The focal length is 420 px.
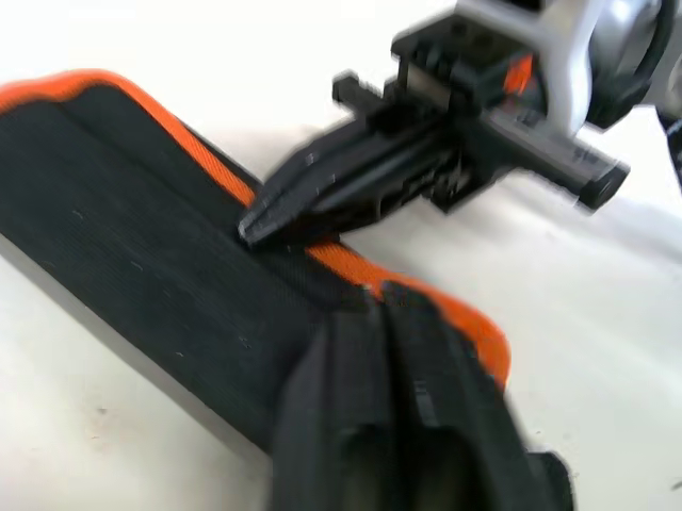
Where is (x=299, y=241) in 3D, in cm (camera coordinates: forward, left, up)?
(13.3, 1.3, 0.4)

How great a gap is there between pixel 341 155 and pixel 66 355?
96mm

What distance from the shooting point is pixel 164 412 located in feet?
0.345

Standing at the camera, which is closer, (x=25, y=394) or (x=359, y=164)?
(x=25, y=394)

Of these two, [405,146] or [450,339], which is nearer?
[450,339]

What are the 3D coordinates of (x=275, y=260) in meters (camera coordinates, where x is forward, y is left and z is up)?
(0.126, 0.020, -0.002)

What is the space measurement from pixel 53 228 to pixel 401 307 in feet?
0.330

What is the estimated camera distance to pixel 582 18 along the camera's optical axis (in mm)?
124

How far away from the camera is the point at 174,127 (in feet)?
0.504

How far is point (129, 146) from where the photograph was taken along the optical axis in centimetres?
14.2

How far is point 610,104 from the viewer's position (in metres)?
0.155

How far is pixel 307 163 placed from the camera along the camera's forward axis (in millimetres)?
134

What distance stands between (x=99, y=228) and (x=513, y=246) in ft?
0.536

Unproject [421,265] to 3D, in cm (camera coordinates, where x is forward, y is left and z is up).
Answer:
(16.1, -3.1, -0.4)

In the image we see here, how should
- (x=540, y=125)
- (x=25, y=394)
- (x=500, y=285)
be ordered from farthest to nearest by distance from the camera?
(x=500, y=285), (x=540, y=125), (x=25, y=394)

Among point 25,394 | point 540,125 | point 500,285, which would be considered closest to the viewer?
point 25,394

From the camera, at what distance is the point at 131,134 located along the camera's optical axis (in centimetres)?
14.5

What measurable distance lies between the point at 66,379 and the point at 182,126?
0.096 meters

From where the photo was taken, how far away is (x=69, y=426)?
0.329ft

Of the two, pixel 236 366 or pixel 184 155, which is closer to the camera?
pixel 236 366

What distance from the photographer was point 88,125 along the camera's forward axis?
14.2 cm
